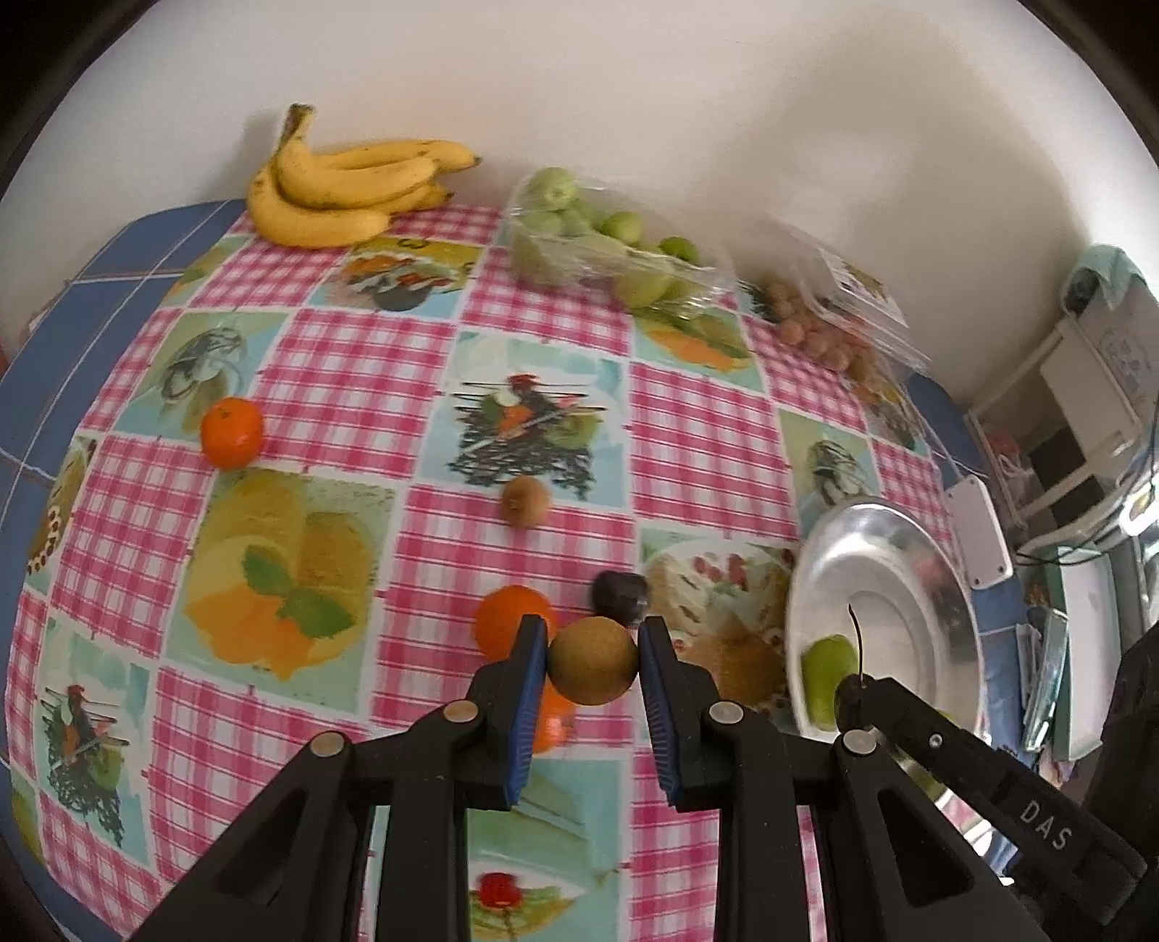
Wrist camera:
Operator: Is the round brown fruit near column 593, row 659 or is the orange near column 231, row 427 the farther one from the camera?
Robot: The orange.
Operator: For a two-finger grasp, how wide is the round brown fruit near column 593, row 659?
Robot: 2.4 centimetres.
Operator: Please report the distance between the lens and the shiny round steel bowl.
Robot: 28.1 centimetres.
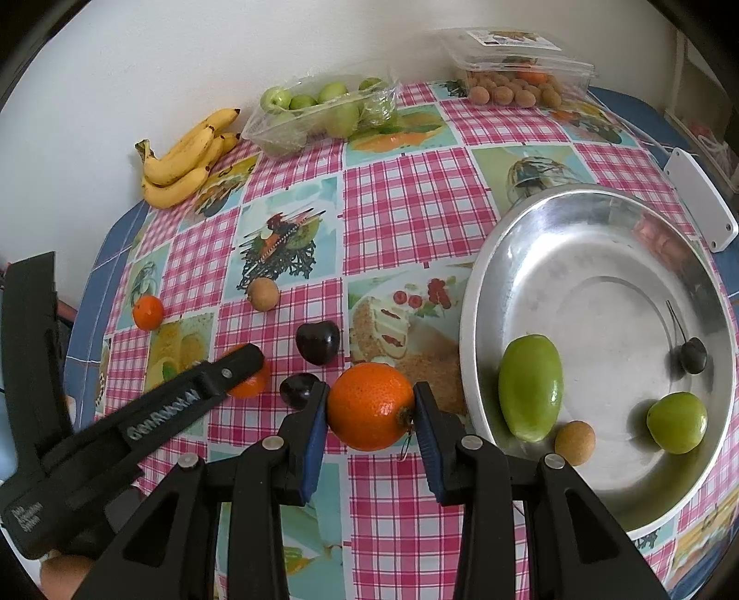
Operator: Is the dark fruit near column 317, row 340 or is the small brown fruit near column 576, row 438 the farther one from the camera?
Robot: The dark fruit.
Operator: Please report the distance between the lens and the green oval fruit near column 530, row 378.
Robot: 12.0 centimetres.
